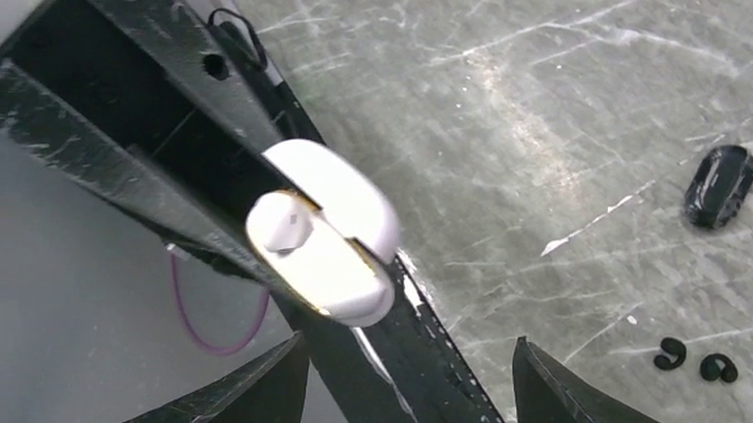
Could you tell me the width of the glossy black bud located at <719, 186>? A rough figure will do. Looks like 4cm.
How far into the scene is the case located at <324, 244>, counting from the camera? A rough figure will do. About 15cm from the camera.
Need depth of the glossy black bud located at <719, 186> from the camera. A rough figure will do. Approximately 38cm.
